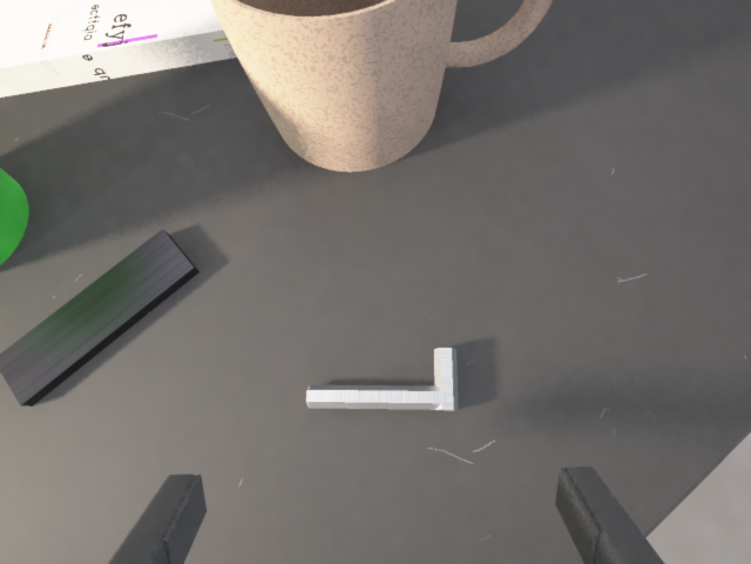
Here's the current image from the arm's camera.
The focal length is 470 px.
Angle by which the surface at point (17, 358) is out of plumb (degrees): 90
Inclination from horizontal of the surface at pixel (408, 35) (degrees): 88
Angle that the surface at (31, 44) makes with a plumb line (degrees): 80
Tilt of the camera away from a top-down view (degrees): 18
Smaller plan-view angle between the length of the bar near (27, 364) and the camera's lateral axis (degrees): 42
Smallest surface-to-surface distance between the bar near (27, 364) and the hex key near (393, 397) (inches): 2.8
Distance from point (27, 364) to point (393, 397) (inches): 5.8
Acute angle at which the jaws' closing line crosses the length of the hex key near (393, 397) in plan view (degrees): 2
